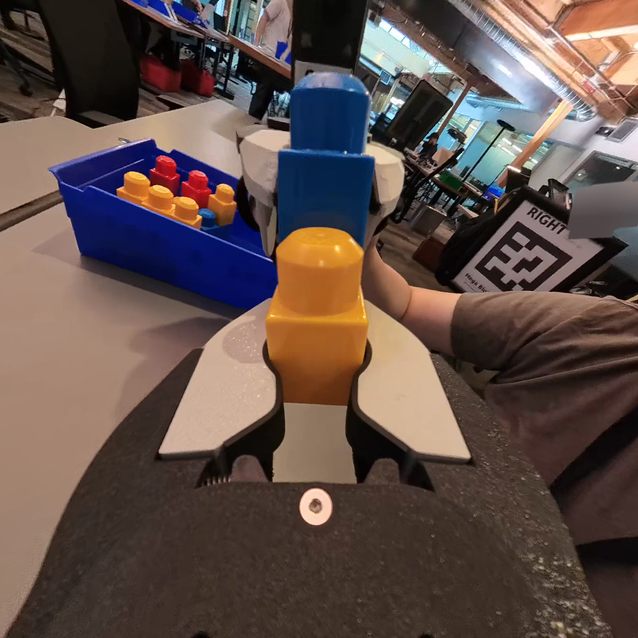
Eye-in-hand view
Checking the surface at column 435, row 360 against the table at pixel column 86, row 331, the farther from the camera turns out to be the table at pixel column 86, row 331.
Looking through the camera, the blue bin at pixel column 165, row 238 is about 31 centimeters away.
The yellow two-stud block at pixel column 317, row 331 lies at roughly 8 centimeters from the camera.
